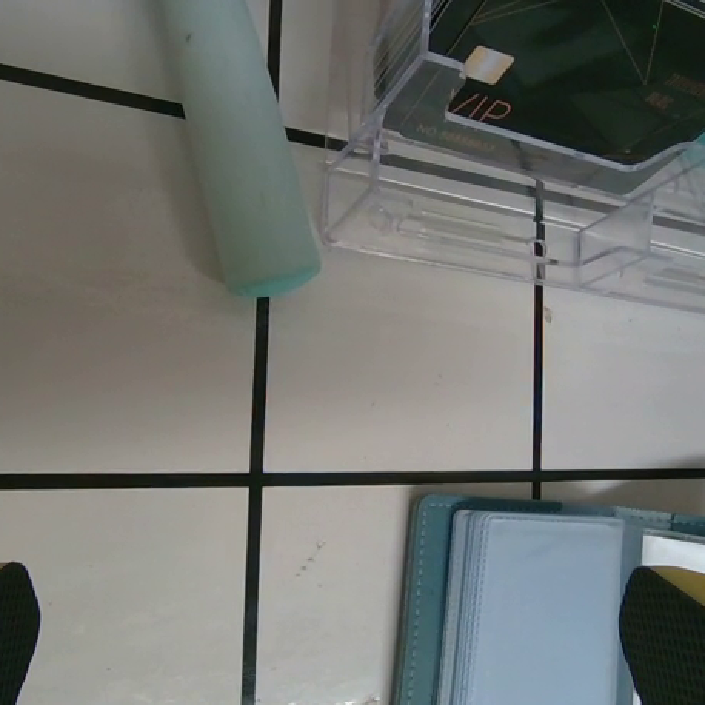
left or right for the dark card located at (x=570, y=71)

right

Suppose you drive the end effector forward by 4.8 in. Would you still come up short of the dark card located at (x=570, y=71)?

No.

